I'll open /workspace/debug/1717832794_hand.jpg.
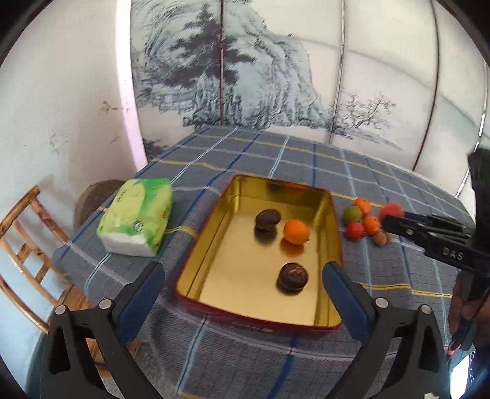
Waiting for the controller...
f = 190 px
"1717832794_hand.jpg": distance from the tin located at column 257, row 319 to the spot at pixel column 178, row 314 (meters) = 0.102
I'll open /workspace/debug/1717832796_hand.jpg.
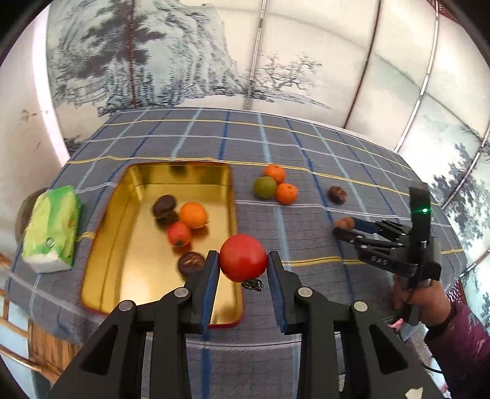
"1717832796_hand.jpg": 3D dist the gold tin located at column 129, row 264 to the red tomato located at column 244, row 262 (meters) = 0.194
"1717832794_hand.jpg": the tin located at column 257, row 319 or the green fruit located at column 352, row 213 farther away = green fruit
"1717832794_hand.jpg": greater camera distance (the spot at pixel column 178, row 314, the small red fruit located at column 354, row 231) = small red fruit located at column 354, row 231
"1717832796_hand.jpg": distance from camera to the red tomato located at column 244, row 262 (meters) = 0.104
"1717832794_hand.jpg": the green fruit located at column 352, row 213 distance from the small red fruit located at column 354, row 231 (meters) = 0.036
